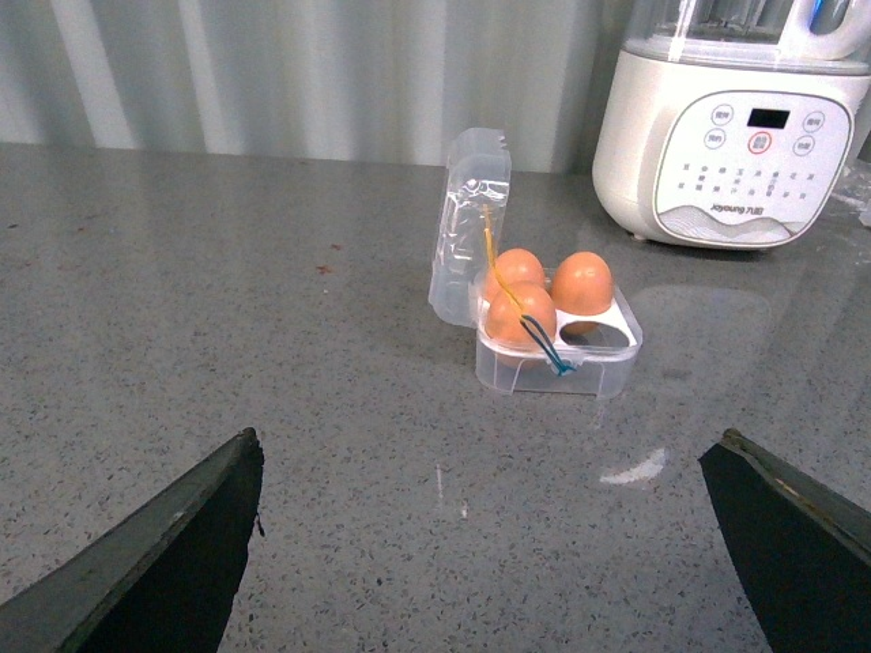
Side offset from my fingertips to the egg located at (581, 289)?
Should be 8.6 centimetres right.
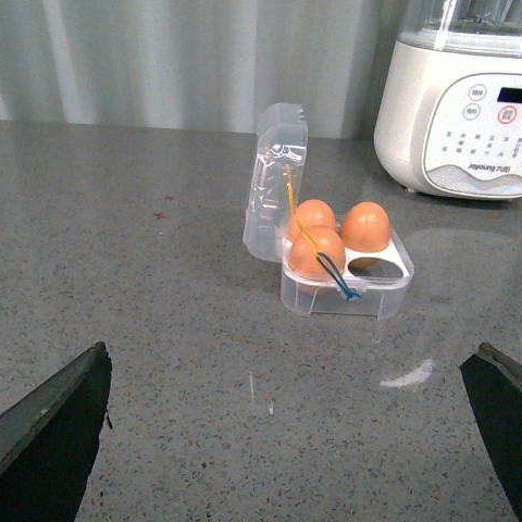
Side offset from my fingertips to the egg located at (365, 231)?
Should be 8.6 centimetres right.
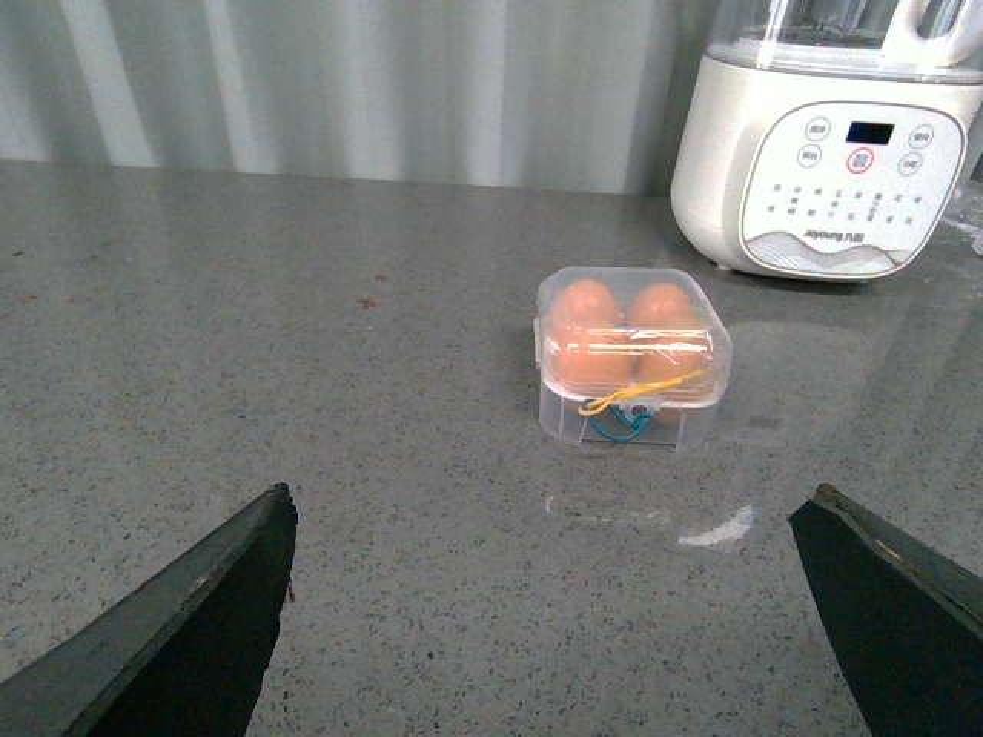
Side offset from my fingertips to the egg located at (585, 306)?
Should be 4.6 centimetres right.
